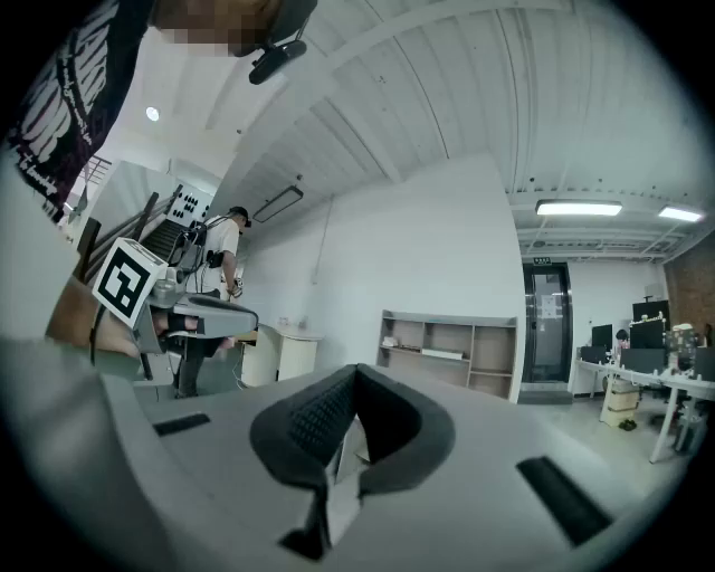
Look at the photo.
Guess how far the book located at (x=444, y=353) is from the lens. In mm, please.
880 mm.
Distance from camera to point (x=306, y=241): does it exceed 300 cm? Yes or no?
No.
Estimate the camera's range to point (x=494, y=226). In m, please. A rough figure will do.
1.01 m.
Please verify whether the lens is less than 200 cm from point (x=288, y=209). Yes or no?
No.
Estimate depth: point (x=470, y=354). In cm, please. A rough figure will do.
82 cm.
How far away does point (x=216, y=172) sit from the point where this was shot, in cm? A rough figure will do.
188 cm.
